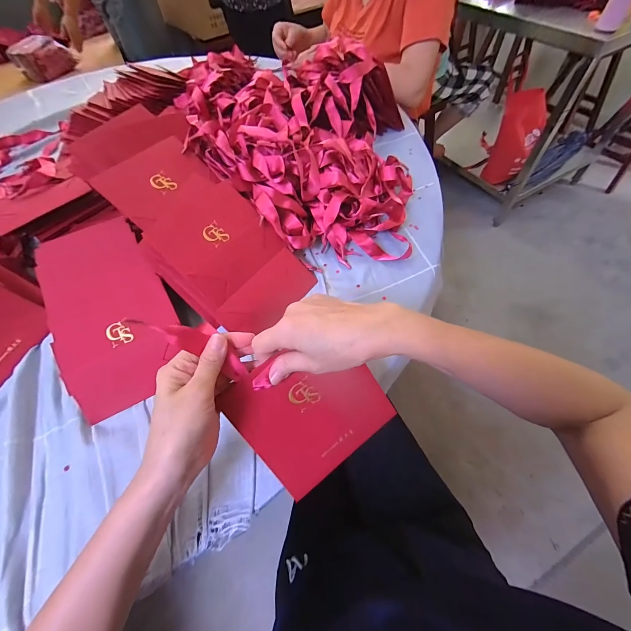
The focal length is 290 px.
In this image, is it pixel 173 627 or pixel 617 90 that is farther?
pixel 617 90

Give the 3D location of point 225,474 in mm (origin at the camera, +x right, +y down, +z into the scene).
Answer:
(-96, 170, 310)

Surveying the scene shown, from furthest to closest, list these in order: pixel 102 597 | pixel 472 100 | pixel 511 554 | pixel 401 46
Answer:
pixel 472 100, pixel 511 554, pixel 401 46, pixel 102 597

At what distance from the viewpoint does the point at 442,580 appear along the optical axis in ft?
1.28

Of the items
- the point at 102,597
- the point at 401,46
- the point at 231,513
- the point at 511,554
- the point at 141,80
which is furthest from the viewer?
the point at 511,554

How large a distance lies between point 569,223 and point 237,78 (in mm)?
1883

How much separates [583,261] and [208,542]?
6.827 feet

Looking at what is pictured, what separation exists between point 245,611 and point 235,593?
0.05m

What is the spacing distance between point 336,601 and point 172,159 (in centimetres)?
65.6

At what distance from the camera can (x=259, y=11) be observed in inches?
51.63

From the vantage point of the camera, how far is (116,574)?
199 millimetres

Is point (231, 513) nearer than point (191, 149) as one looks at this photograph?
Yes

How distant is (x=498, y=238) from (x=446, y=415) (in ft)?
4.18

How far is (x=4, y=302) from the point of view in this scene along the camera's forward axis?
16.03 inches

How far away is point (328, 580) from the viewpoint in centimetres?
40.6

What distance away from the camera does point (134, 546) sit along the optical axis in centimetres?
20.4

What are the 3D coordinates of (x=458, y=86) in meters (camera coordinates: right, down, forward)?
(0.622, -0.998, 1.262)

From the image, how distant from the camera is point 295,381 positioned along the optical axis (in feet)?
0.95

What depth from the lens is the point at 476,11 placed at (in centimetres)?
120.8

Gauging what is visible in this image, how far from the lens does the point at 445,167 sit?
1.66 m

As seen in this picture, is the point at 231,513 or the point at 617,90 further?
the point at 617,90

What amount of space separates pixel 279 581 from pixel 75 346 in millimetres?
452

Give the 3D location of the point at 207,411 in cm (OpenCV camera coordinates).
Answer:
(-8.6, 7.6, 23.0)
